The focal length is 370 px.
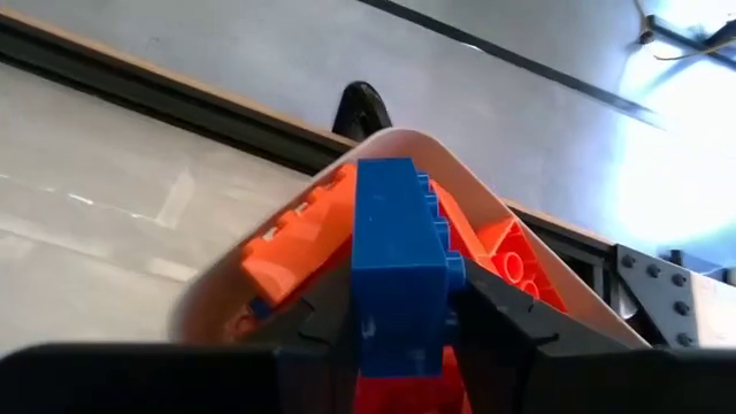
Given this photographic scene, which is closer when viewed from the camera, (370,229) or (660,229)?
(370,229)

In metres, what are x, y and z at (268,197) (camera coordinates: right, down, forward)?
(-0.060, -0.006, 0.232)

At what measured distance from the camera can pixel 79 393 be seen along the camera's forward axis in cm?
3.7

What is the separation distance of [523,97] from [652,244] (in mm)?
772

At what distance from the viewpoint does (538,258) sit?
0.563 ft

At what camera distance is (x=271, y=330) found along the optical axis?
2.45 inches

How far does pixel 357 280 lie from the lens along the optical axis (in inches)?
3.11

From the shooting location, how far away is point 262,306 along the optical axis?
13.8cm

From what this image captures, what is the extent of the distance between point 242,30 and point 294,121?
1.286m

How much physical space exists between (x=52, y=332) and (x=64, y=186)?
0.079 meters

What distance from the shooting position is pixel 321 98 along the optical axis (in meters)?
1.302

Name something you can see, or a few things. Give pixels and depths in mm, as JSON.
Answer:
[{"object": "blue block", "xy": [396, 259], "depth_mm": 80}, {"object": "orange bricks", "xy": [292, 248], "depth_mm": 136}]

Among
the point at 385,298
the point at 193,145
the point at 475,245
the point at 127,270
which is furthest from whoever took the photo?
the point at 193,145

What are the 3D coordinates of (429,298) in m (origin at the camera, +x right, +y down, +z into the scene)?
(0.014, 0.020, 0.081)

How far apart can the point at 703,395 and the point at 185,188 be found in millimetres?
235

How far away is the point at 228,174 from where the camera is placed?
0.760 feet

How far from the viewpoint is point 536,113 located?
1.548 meters

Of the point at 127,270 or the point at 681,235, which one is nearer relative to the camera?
the point at 127,270
